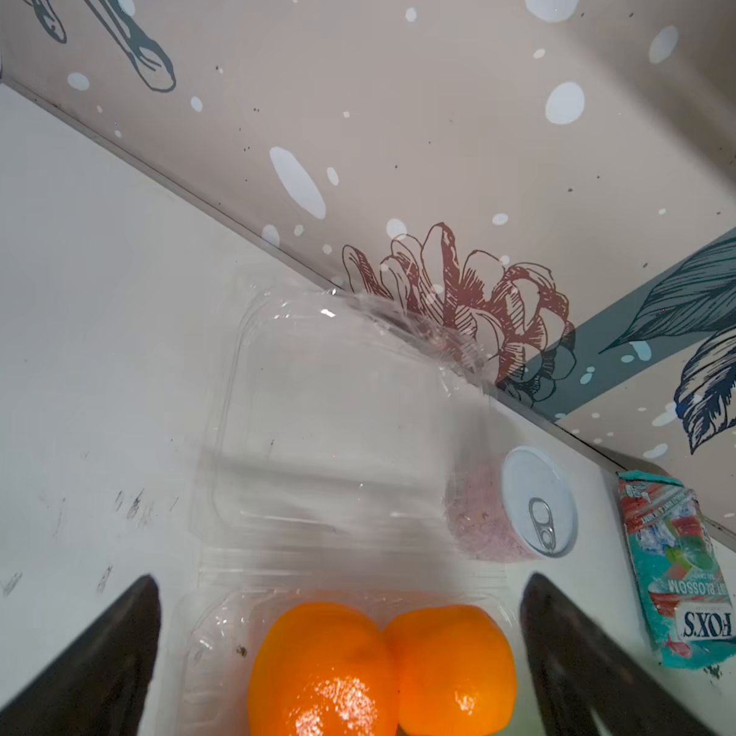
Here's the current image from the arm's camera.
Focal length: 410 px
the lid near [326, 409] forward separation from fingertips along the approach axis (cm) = 21
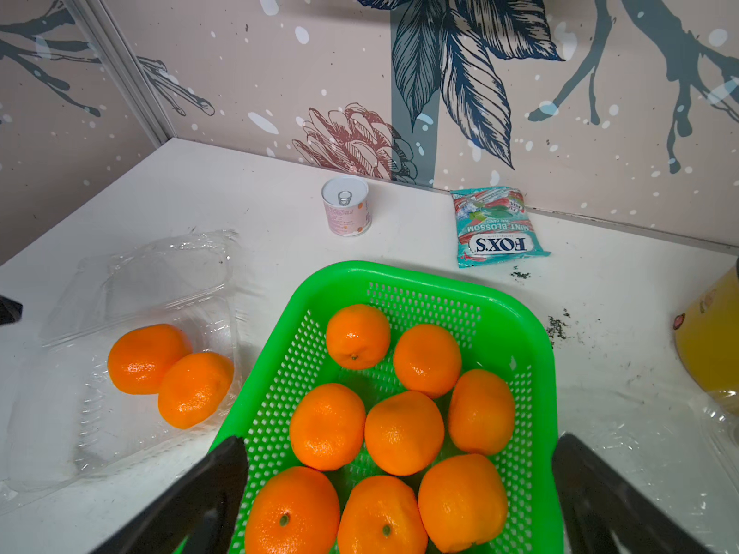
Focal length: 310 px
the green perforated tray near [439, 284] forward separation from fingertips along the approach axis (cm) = 24
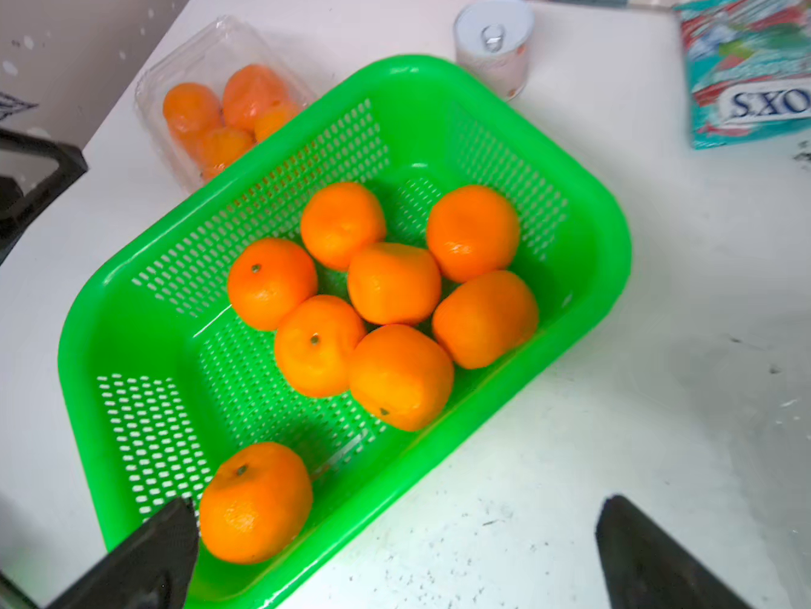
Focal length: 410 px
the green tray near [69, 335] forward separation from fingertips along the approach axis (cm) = 20
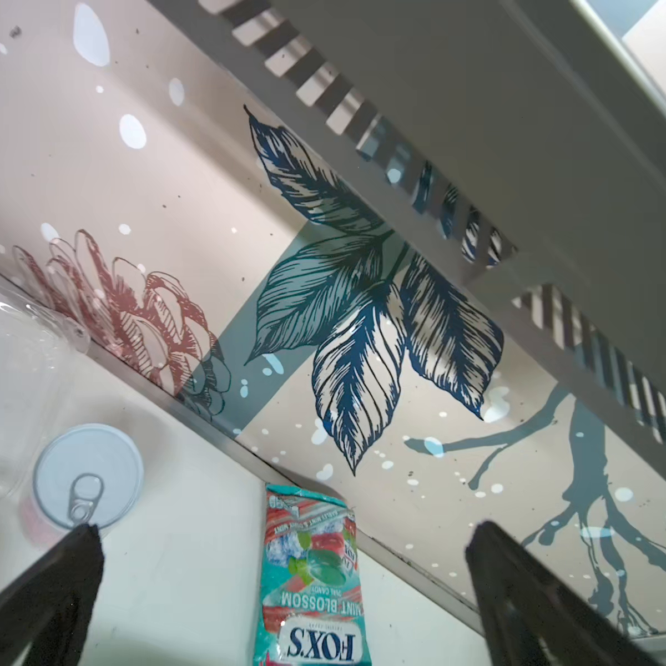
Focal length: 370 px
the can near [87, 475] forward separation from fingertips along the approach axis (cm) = 14
